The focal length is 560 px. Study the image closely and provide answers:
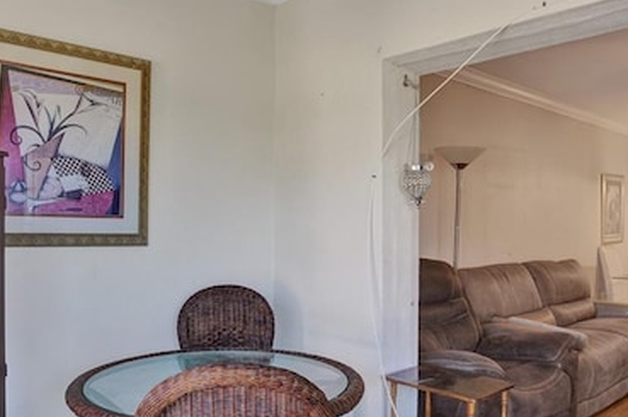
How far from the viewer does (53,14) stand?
237 cm

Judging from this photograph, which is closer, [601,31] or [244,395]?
[244,395]

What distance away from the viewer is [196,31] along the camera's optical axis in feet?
9.42

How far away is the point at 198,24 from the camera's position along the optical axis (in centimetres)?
288

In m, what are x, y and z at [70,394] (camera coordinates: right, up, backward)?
(-0.79, -0.60, -1.75)

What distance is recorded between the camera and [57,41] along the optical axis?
237 cm

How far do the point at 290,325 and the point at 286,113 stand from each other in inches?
46.2

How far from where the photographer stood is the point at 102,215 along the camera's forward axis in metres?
2.49

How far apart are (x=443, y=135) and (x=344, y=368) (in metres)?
2.43

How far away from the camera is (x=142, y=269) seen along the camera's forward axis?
2.63 meters

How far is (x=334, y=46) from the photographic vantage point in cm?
290

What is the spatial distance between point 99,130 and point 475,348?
259cm

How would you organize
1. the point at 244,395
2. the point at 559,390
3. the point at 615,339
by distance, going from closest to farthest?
the point at 244,395 < the point at 559,390 < the point at 615,339

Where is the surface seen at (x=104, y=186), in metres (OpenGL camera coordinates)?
(-0.94, 0.10, -2.49)

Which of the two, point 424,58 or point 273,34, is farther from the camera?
point 273,34

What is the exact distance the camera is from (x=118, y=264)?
254 centimetres

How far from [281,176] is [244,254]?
49 cm

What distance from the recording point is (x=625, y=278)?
20.7 ft

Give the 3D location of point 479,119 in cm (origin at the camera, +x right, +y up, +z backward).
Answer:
(126, 68, -448)

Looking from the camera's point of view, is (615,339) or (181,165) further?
(615,339)

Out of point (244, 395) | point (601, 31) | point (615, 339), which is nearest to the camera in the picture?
point (244, 395)

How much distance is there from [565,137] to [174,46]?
431 centimetres

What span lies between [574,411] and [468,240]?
1438 mm
